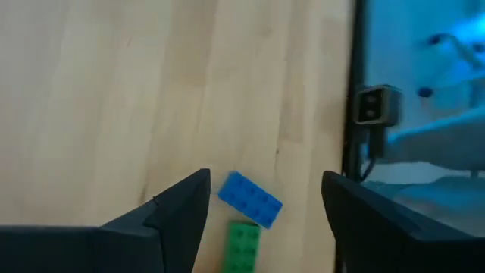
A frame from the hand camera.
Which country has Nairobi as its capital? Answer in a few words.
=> Kenya
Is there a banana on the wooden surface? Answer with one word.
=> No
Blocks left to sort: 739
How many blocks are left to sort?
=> 739 blocks
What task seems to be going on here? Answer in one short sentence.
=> The gripper seems to be moving in to pick up a small block.
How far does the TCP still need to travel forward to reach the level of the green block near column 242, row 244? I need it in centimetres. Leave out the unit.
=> 10.8
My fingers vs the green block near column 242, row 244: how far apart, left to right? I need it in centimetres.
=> 1.3 to the left
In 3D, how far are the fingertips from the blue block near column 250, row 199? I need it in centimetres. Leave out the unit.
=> 16.5
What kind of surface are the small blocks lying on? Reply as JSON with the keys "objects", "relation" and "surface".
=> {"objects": "small blocks", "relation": "on", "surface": "wooden tabletop"}
